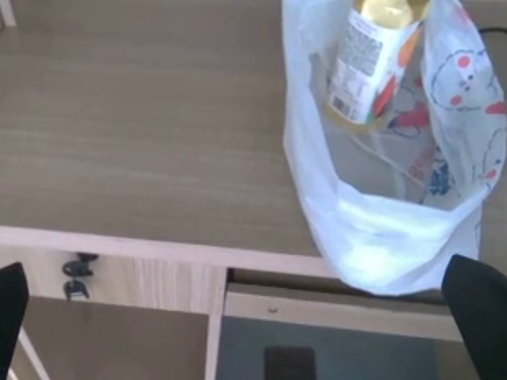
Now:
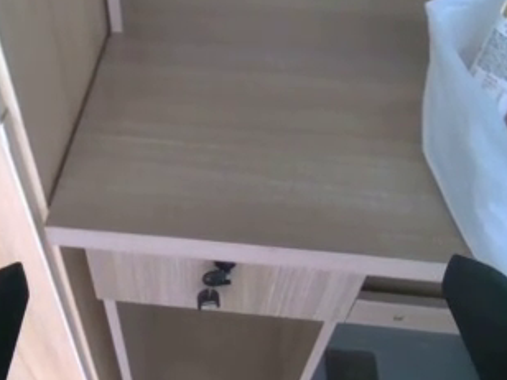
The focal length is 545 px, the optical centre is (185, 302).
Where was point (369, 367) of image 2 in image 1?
[307, 364]
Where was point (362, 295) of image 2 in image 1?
[231, 287]
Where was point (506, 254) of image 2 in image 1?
[329, 245]
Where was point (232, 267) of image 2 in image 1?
[95, 258]
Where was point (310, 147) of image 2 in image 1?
[180, 139]
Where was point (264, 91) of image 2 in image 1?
[145, 84]
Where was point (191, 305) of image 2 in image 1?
[62, 296]
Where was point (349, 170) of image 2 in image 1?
[215, 162]
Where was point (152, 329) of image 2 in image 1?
[83, 324]
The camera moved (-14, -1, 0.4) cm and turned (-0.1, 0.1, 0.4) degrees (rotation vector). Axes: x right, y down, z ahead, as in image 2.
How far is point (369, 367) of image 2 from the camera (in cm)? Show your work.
Same point in image 1: (307, 364)
Lens distortion: small
Corrected for the turn = (307, 364) rotated by (0.1, -0.1, -0.4) degrees = (306, 362)
Shift in x = 306 - 369 = -63 px
Pixels from centre = 306 - 185 = 121 px
Depth = (focal length × move right - pixels from centre × move ahead) / shift = (545 × (-14) - 121 × 0.4) / (-63) = (-7630 - 48.4) / (-63) = -7678.4 / (-63) = 121.9 cm
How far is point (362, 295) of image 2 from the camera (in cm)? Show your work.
Same point in image 1: (231, 287)
Lens distortion: small
Corrected for the turn = (231, 287) rotated by (0.1, -0.1, -0.4) degrees = (230, 286)
Shift in x = 230 - 362 = -132 px
Pixels from centre = 230 - 185 = 45 px
Depth = (focal length × move right - pixels from centre × move ahead) / shift = (545 × (-14) - 45 × 0.4) / (-132) = (-7630 - 18) / (-132) = -7648 / (-132) = 57.9 cm
